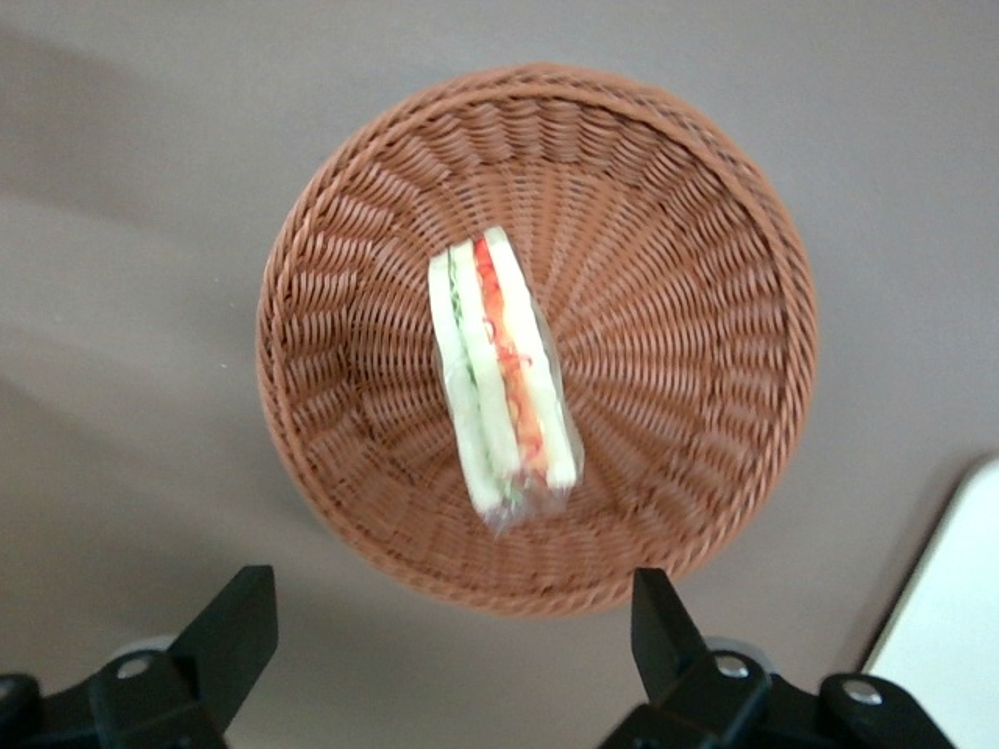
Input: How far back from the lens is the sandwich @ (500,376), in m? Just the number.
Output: 0.270
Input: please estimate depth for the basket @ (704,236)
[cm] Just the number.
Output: 32.8
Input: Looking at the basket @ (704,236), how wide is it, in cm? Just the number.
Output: 28.7
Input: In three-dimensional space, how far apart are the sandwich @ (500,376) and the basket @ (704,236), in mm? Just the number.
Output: 147
